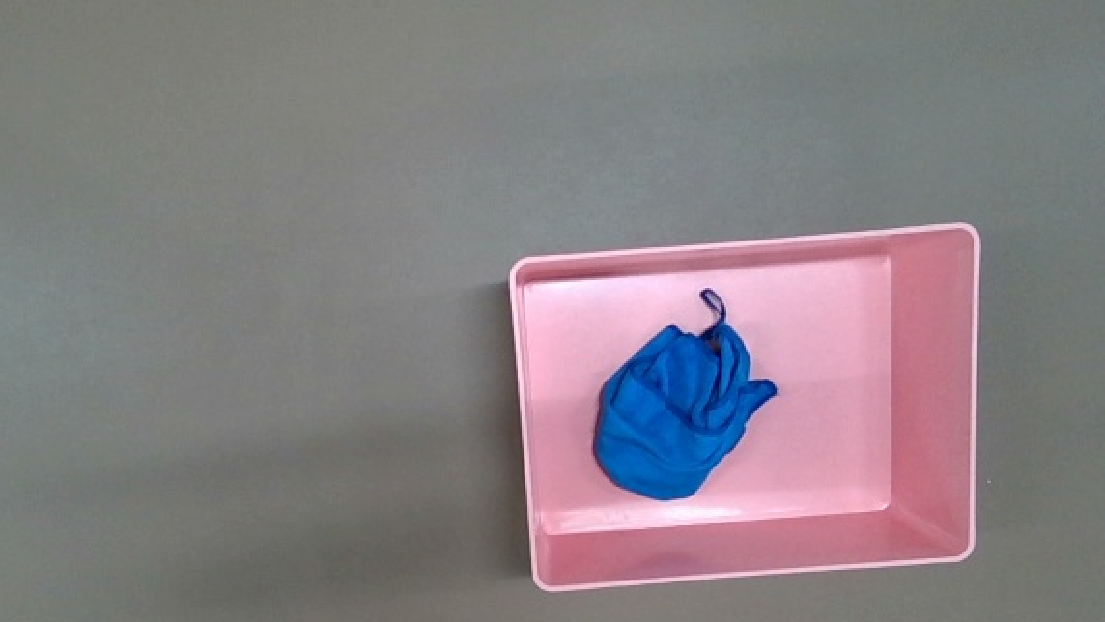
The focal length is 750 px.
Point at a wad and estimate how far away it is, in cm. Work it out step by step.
Position in the image: (677, 408)
Edge pixels: (609, 478), (743, 344)
Apparent size = sqrt((743 - 609)^2 + (478 - 344)^2) = 190 px
True size ≈ 15.3 cm
Depth = focal length * true size / apparent size = 750 * 15.3 / 190 = 60.4 cm
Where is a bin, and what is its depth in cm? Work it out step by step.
Position in the image: (740, 557)
Edge pixels: (522, 426), (977, 391)
Apparent size = sqrt((977 - 522)^2 + (426 - 391)^2) = 456 px
True size ≈ 33.6 cm
Depth = focal length * true size / apparent size = 750 * 33.6 / 456 = 55.3 cm
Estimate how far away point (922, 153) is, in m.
0.592
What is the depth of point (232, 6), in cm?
58.7
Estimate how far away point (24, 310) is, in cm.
62.8
